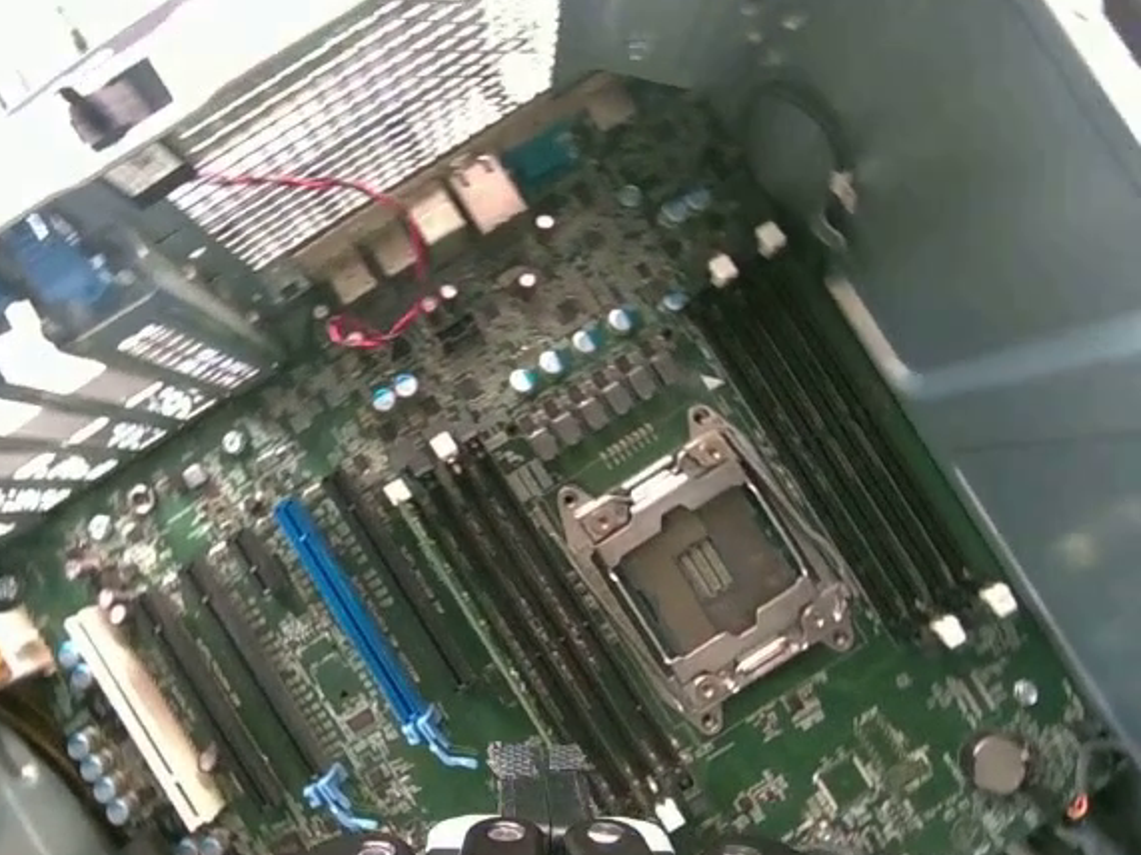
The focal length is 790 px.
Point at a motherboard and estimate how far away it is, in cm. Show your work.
Position in the image: (618, 524)
Edge pixels: (165, 838), (897, 412)
Size in the image = sqrt((897 - 165)^2 + (838 - 412)^2) = 847 px
Real size: about 31.0 cm
Depth = focal length * real size / size in the image = 790 * 31.0 / 847 = 28.9 cm
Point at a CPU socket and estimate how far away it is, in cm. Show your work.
Position in the image: (722, 578)
Edge pixels: (649, 470), (776, 669)
Size in the image = sqrt((776 - 649)^2 + (669 - 470)^2) = 236 px
Real size: about 8.4 cm
Depth = focal length * real size / size in the image = 790 * 8.4 / 236 = 28.1 cm
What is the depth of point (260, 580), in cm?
28.1
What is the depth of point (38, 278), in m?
0.168
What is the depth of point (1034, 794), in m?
0.282
